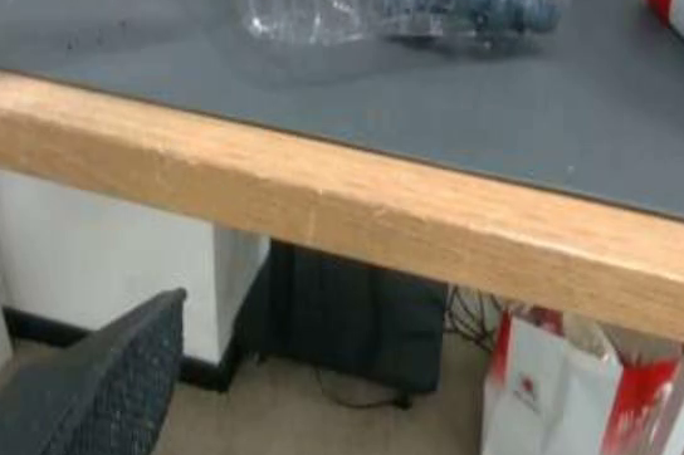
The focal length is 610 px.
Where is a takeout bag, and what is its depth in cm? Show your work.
Position in the image: (572, 395)
Edges: (485, 398), (636, 444)
Size in the image = sqrt((636 - 485)**2 + (444 - 398)**2) = 158 px
True size ~ 27.8 cm
Distance = focal length * true size / size in the image = 610 * 27.8 / 158 = 107.3 cm
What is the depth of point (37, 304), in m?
1.308
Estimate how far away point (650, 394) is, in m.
1.065
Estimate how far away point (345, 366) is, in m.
1.329
